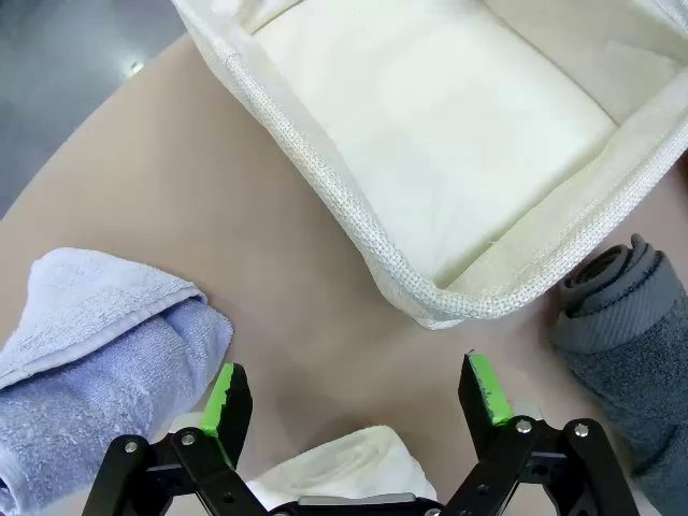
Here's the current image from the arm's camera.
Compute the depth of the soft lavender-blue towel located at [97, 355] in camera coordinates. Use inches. 5.9 inches
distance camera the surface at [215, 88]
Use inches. 11.0 inches
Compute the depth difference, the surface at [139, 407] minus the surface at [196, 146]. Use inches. -4.8 inches
